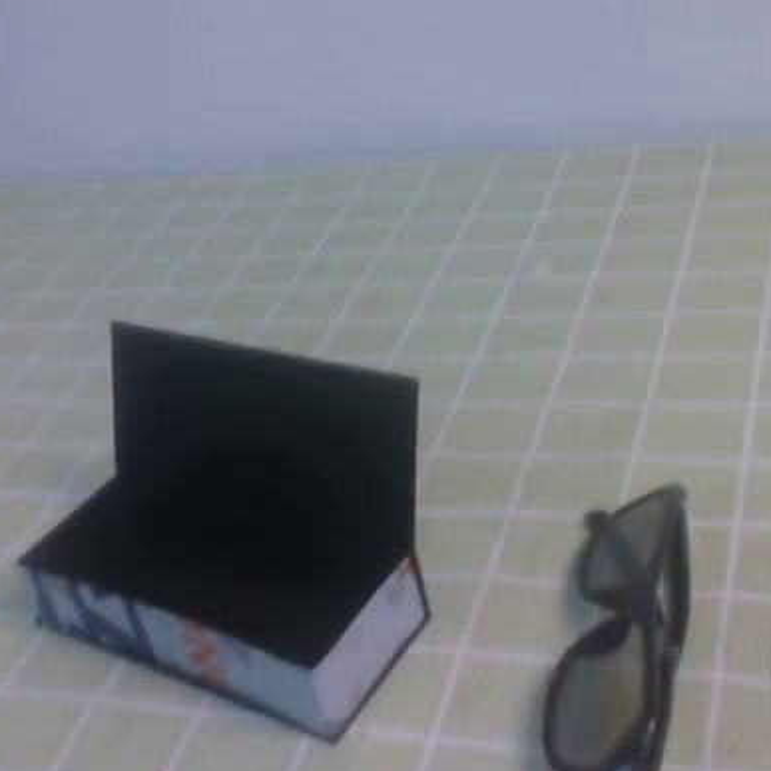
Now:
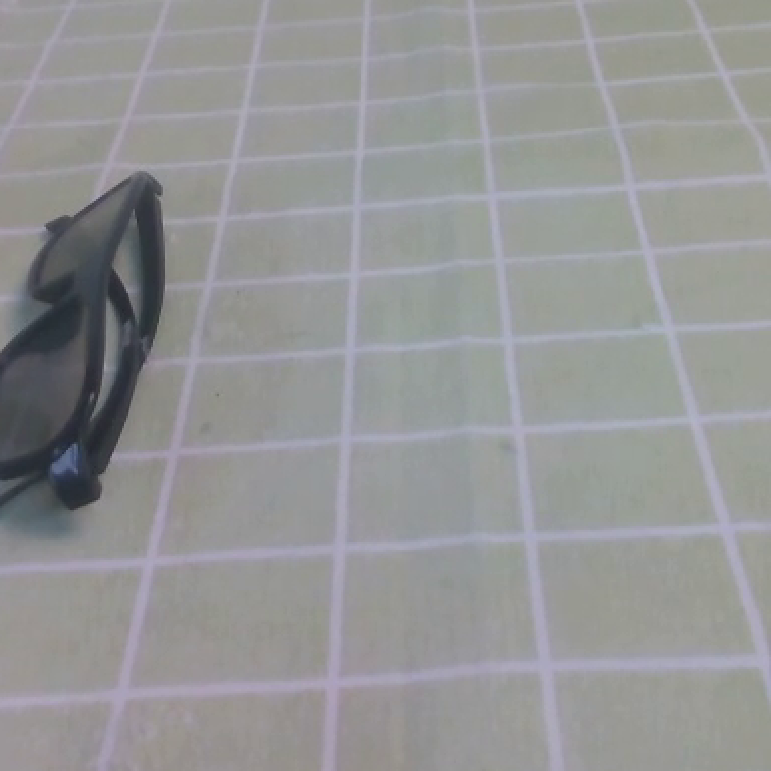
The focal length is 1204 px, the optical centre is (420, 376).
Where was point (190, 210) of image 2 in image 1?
[707, 511]
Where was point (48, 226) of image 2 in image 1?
[588, 516]
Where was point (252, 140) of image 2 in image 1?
[761, 439]
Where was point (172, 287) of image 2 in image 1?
[696, 594]
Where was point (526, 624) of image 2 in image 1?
out of view
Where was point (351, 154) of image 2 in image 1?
out of view
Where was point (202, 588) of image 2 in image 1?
out of view
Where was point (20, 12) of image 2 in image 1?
[551, 280]
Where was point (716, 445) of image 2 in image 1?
out of view
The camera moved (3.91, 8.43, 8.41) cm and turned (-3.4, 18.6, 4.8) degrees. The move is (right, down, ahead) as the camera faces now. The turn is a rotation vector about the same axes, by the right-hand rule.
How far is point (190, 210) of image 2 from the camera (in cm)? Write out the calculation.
Same point in image 1: (707, 511)
Lens distortion: small
With the camera's turn undone = (707, 511) rotated by (3.4, -18.6, -4.8) degrees = (318, 429)
Disparity in y = 429 - 210 = 219 px
Pixels from centre = 429 - 376 = 53 px
Depth = (focal length × move down - pixels from centre × move ahead) / disparity = (1204 × 8.43 - 53 × 8.41) / 219 = (10149.72 - 445.73) / 219 = 9703.99 / 219 = 44.3 cm
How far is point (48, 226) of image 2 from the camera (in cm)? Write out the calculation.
Same point in image 1: (588, 516)
Lens distortion: small
With the camera's turn undone = (588, 516) rotated by (3.4, -18.6, -4.8) degrees = (202, 446)
Disparity in y = 446 - 226 = 220 px
Pixels from centre = 446 - 376 = 70 px
Depth = (focal length × move down - pixels from centre × move ahead) / disparity = (1204 × 8.43 - 70 × 8.41) / 220 = (10149.72 - 588.7) / 220 = 9561.02 / 220 = 43.5 cm
